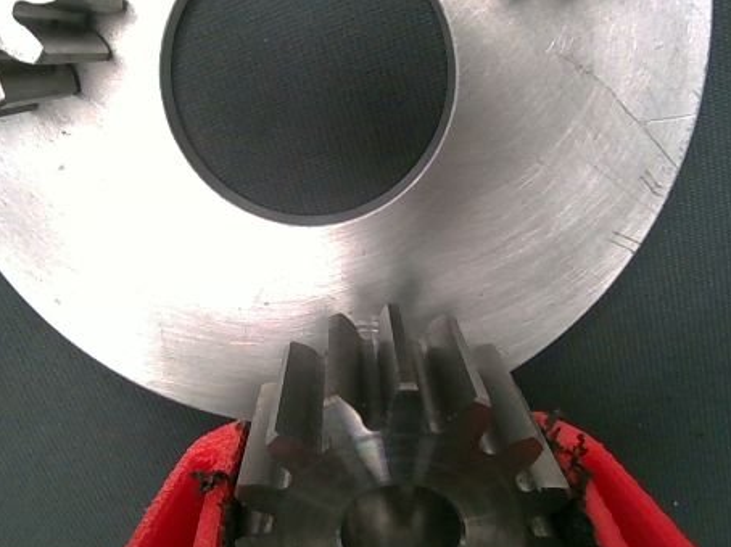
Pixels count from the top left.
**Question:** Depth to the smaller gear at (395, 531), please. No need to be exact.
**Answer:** It's 8 cm away.

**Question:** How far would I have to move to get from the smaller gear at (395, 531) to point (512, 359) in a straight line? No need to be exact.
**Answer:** Estimated: 5 cm.

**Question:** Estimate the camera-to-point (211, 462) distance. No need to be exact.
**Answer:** It's roughly 8 cm from the lens.

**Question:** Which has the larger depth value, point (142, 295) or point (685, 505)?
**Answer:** Point (685, 505) is further away.

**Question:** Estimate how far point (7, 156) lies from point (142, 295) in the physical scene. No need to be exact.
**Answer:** ~3 cm

